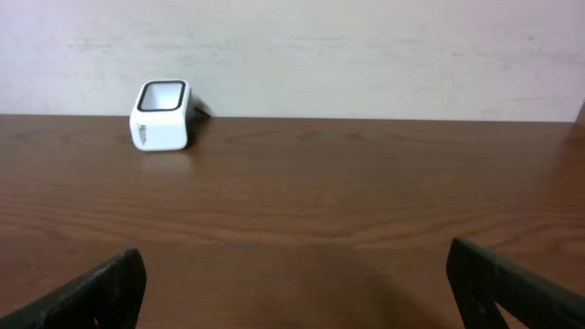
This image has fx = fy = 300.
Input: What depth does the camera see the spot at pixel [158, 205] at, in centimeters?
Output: Its depth is about 37.8 centimeters.
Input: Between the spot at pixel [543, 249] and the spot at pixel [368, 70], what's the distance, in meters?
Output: Straight line: 0.379 meters.
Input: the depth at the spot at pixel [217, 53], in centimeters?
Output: About 55.0 centimeters from the camera.
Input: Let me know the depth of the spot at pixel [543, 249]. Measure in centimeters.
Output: It's 31.5 centimeters away.
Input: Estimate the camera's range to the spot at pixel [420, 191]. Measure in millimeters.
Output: 403 millimeters, roughly.
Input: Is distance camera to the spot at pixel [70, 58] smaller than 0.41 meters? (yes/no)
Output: No
